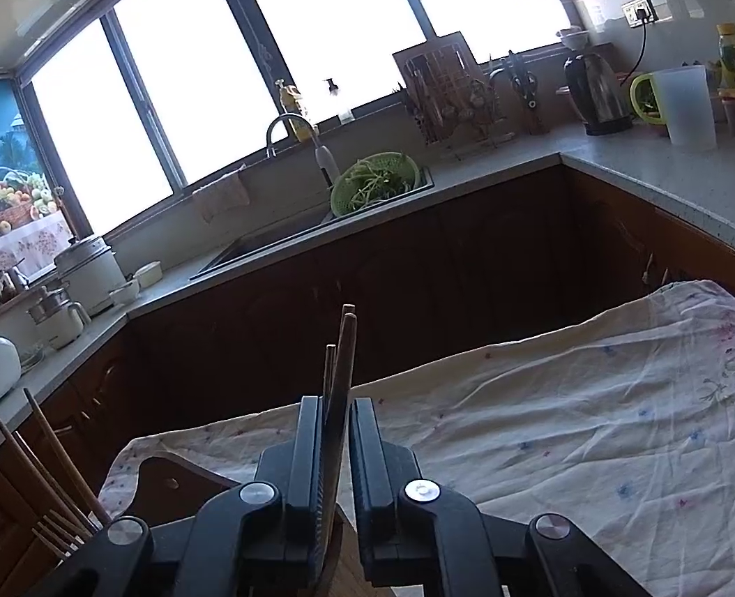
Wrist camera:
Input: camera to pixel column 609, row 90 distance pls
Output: 0.931m.
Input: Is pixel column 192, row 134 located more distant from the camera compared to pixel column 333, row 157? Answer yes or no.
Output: Yes.
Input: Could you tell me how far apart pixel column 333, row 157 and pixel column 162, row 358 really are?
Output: 0.939m.
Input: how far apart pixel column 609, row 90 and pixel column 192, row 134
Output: 1.718m.
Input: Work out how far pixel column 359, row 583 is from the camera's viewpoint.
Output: 0.158m.
